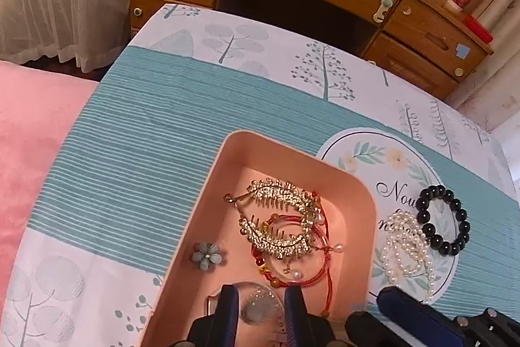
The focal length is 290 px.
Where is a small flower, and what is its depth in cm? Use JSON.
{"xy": [207, 255], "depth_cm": 19.8}
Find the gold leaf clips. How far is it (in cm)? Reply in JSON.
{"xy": [278, 244], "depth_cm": 21.3}
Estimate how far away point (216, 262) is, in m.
0.203
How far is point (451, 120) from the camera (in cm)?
39.2
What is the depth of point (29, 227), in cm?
17.9
